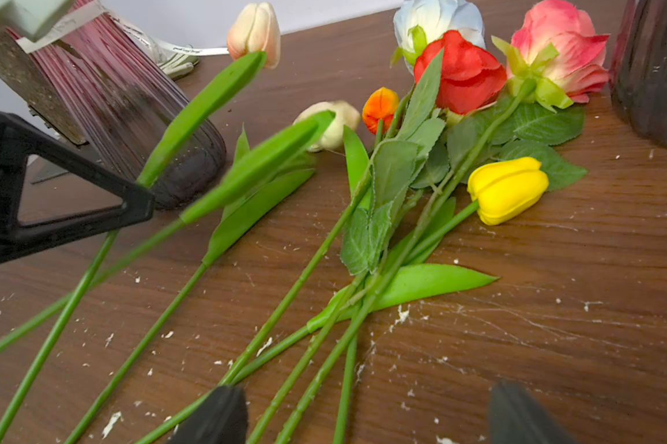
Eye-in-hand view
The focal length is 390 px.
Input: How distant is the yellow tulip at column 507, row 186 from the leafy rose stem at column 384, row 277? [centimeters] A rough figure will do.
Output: 9 cm
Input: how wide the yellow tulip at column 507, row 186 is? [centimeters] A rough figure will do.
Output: 4 cm
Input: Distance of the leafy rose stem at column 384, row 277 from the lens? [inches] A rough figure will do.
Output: 9 in
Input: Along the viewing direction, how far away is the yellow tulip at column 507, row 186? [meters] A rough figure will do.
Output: 0.23 m
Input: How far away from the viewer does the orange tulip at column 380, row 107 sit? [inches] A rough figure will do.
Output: 13 in
